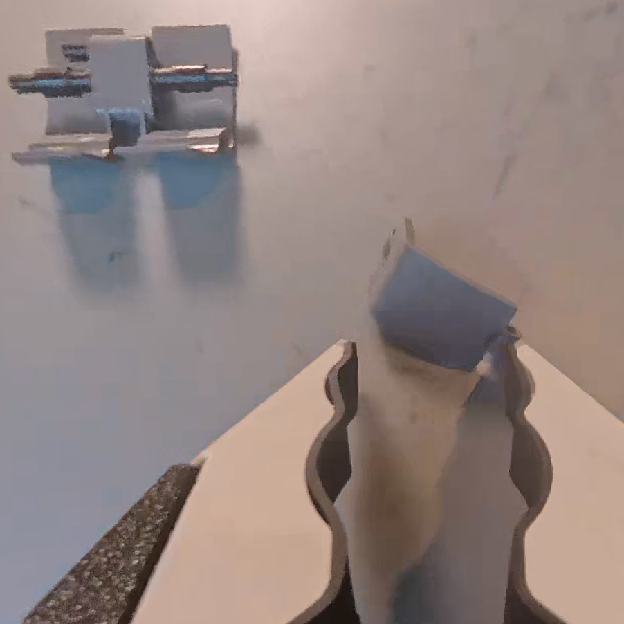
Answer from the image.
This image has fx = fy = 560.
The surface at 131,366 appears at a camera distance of 17.6 cm.
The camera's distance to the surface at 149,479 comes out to 16.4 cm.
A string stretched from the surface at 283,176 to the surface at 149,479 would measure 9.7 cm.
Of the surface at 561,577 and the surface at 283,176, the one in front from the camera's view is the surface at 561,577.
